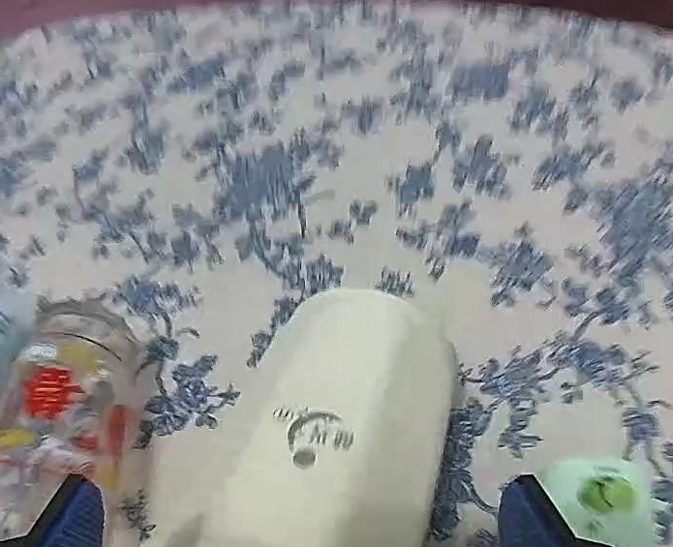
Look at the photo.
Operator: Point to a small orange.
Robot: Can't see any small orange.
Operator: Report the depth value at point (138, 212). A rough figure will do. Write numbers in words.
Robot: Three hundred fifty-nine millimetres.
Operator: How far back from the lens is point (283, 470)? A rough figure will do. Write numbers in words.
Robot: One hundred fifty-five millimetres.
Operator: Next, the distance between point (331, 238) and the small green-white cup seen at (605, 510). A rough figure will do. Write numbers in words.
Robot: Two hundred seven millimetres.
